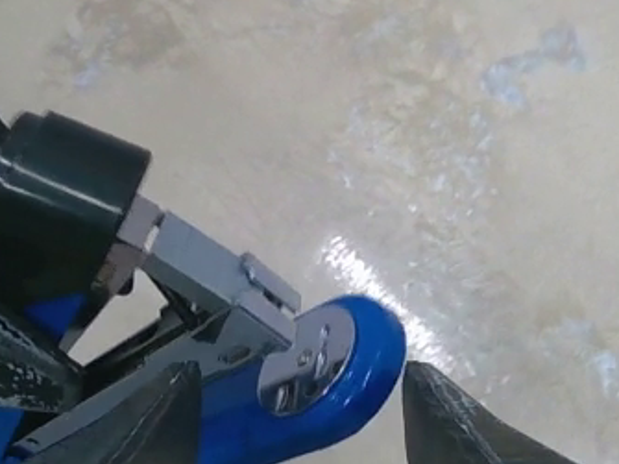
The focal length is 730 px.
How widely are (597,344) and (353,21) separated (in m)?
0.225

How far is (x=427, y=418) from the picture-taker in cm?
11.4

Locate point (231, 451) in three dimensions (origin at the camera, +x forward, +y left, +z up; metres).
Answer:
(0.156, 0.017, -0.048)

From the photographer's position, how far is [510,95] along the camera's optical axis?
38.4 centimetres

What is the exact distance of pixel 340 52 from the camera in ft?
1.376

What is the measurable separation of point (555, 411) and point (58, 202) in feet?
0.851

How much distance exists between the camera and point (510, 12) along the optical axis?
1.327 feet

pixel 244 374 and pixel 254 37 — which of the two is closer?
pixel 244 374

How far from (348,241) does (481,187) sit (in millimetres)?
72

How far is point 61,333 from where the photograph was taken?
0.466 feet

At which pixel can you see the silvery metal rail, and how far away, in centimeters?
[226, 281], 14.2 centimeters

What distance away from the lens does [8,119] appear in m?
0.458

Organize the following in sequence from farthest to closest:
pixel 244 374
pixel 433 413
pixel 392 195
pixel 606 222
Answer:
pixel 392 195 → pixel 606 222 → pixel 244 374 → pixel 433 413

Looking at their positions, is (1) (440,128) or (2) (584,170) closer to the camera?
(2) (584,170)

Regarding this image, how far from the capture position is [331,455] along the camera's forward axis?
0.330 m

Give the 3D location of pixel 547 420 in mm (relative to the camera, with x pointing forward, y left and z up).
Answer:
(315, -105, -83)

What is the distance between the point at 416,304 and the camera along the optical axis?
35.0 cm

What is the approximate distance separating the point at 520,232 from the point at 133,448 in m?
0.289
